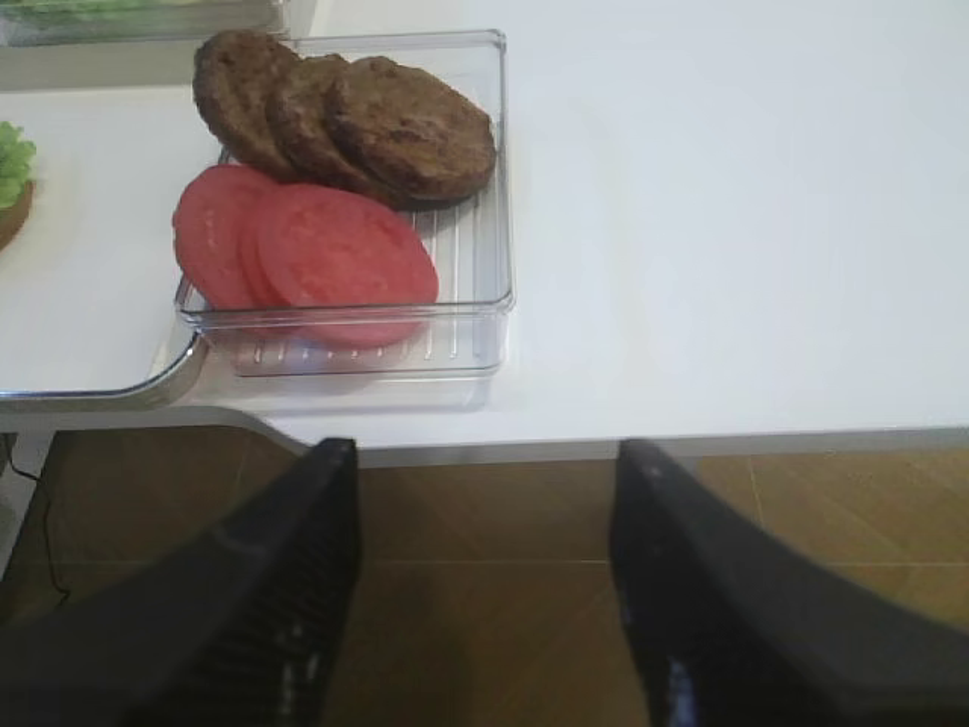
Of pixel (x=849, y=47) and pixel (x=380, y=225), pixel (x=849, y=47) is lower.
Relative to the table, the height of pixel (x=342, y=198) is 0.041 metres.
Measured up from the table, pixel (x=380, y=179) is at 0.035 metres.
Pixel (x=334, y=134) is 0.054 metres above the table.
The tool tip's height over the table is 0.160 metres.
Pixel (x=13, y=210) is 0.021 metres above the table.
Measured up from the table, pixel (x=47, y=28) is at 0.038 metres.
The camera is 0.273 metres above the table.
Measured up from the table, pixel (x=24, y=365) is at 0.000 metres.
